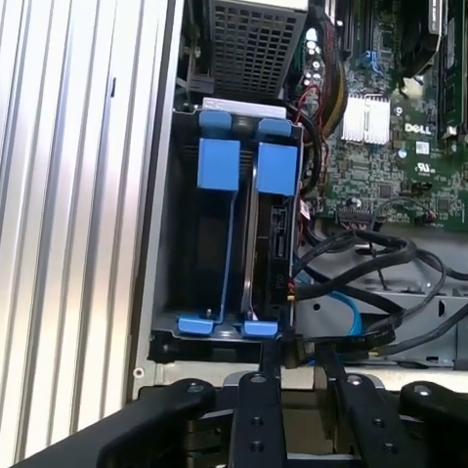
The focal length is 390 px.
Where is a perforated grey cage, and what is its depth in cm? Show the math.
Position in the image: (255, 32)
Opposite edges: (212, 48), (295, 48)
Apparent span = 295 - 212 = 83 px
Real span ≈ 5.1 cm
Distance from the camera = focal length × real span / apparent span = 390 × 5.1 / 83 = 24.0 cm
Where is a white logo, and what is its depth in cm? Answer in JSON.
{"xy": [411, 128], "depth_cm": 36.1}
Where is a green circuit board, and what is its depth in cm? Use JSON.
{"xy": [466, 182], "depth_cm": 36.4}
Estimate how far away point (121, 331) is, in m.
0.332
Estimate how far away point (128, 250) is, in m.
0.341
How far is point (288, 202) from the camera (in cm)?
20.6
